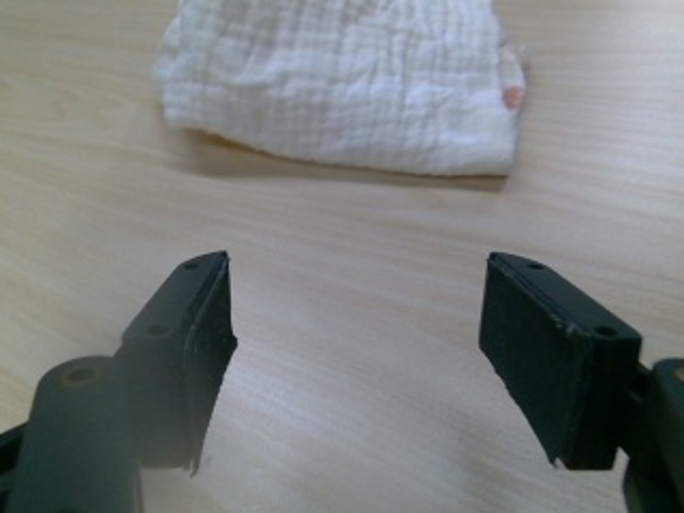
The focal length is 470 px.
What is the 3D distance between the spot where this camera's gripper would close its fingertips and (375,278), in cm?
5.9

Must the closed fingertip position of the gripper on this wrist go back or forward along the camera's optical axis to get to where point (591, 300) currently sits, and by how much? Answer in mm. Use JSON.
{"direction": "back", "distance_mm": 34}

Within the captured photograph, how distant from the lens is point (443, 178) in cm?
20.0

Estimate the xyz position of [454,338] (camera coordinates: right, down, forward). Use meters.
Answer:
(0.036, 0.027, 0.153)

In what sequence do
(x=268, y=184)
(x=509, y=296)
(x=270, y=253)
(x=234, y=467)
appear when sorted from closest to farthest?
(x=509, y=296) → (x=234, y=467) → (x=270, y=253) → (x=268, y=184)

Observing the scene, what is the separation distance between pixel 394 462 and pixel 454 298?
59 millimetres

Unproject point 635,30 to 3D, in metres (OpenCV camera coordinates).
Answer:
(0.154, -0.119, 0.251)

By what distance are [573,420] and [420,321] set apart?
87 mm

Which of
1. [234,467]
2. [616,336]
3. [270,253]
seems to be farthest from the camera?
[270,253]

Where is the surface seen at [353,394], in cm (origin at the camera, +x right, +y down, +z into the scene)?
(0.3, 4.3, 14.4)

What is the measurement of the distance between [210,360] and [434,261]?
110mm

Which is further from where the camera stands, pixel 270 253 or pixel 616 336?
pixel 270 253

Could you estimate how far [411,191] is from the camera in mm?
197

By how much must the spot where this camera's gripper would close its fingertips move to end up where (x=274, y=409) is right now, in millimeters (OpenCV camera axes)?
(-23, 41, 31)

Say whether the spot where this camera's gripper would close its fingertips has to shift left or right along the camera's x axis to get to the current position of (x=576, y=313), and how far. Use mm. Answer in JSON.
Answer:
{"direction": "right", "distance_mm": 34}

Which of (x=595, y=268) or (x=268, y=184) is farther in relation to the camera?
(x=268, y=184)

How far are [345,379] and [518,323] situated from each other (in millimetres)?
74

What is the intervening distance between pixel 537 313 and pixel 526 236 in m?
0.103

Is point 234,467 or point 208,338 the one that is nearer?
point 208,338

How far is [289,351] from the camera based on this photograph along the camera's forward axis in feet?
0.512

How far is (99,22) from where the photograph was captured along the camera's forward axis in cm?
36.8

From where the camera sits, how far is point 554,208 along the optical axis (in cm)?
18.2

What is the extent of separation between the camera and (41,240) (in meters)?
0.207

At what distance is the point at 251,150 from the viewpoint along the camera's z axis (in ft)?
0.750

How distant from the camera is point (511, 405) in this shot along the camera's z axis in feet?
0.449

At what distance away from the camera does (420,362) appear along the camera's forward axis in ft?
0.487

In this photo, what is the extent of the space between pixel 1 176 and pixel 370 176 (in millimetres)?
205
